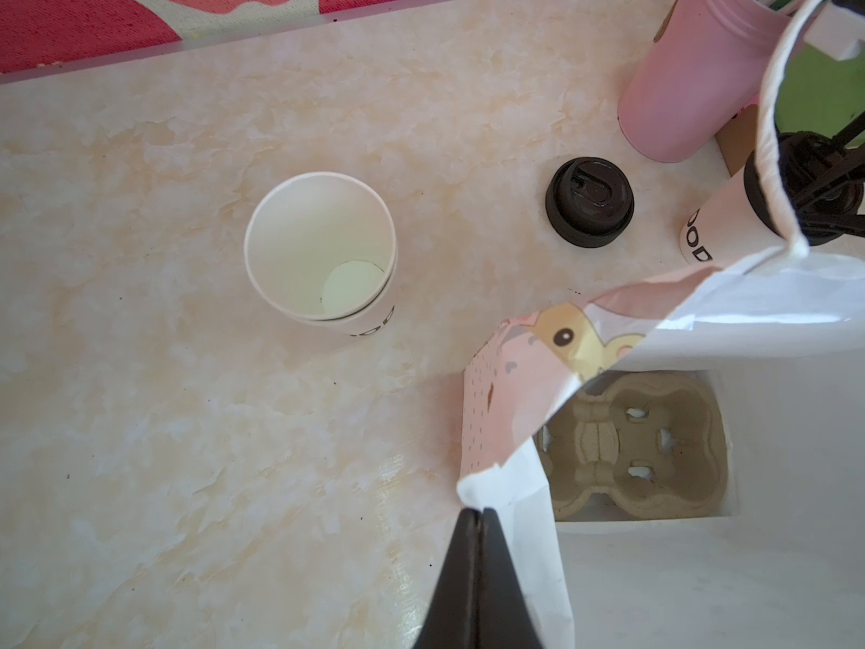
open gripper how much for the black lid @ (x=591, y=192), in meters?
I'd say 0.085 m.

For the log: distance between the black lid @ (x=591, y=192) and the cup @ (x=320, y=251), in meters?
I'd say 0.256 m.

